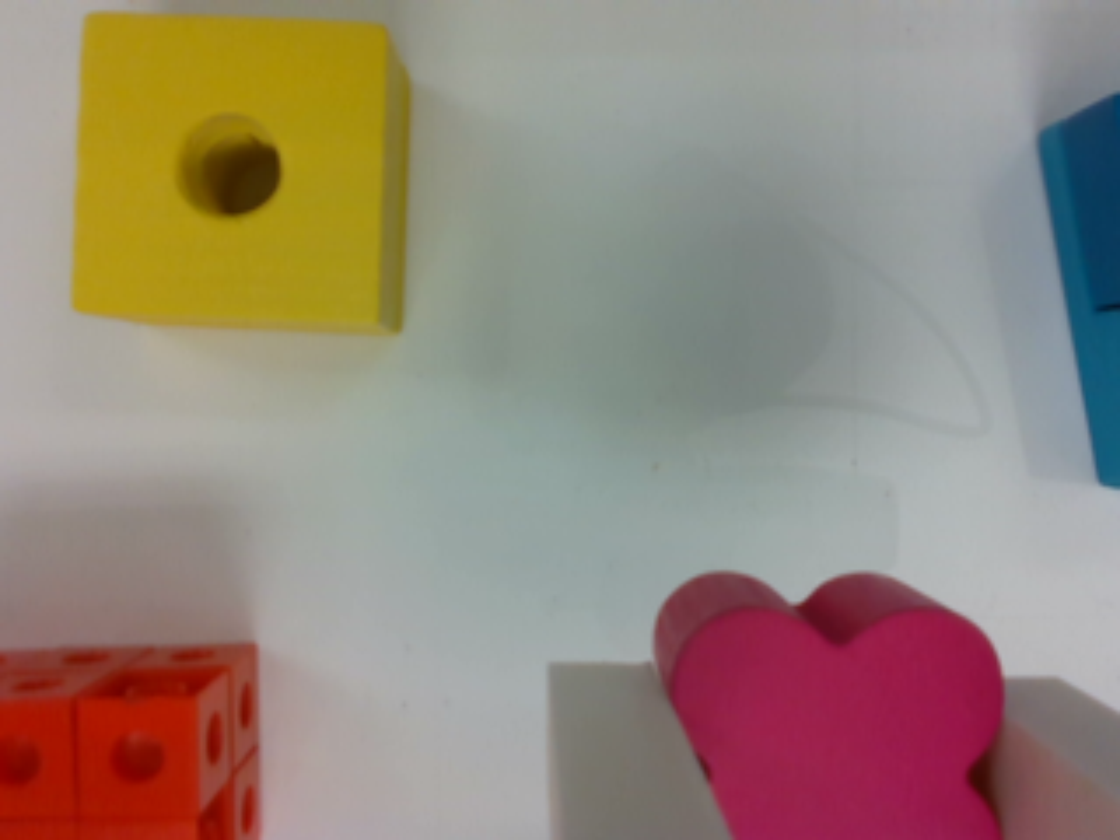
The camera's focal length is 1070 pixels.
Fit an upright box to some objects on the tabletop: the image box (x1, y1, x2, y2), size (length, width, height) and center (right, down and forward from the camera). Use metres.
1. yellow cube block: [74, 14, 410, 332], [0.051, 0.050, 0.030], [-0.053, -0.041, 0.192] m

